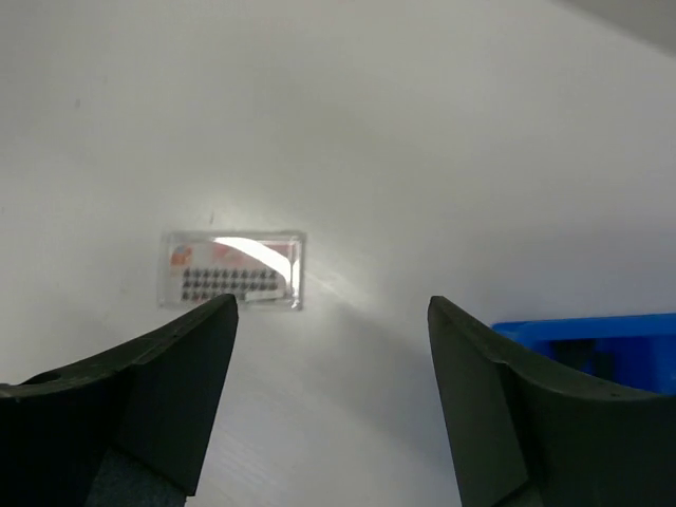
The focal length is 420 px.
[INFO] the blue tray at (644, 358) side relative to gripper (left/right): right
[INFO] the blue tray at (644, 358) axial distance ahead of gripper: 35 millimetres
